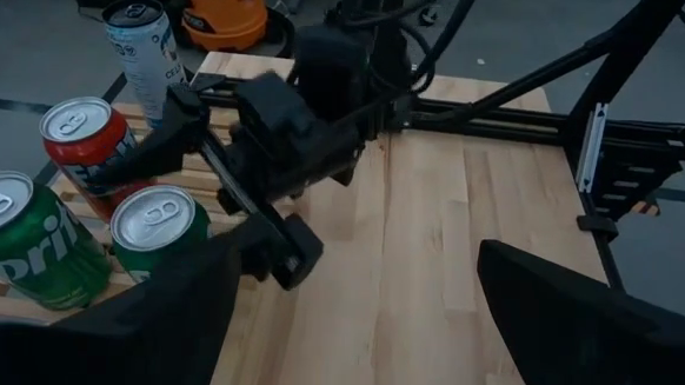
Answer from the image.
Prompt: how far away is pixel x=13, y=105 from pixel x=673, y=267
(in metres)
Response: 3.27 m.

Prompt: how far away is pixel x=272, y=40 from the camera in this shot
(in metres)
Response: 2.35 m.

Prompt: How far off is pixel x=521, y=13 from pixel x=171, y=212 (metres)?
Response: 3.29 m.

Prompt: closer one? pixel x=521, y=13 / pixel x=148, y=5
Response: Pixel x=148, y=5.

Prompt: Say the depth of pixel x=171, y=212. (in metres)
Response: 0.25 m.

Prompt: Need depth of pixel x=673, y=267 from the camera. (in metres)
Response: 1.62 m.

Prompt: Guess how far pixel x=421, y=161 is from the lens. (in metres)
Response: 0.70 m.

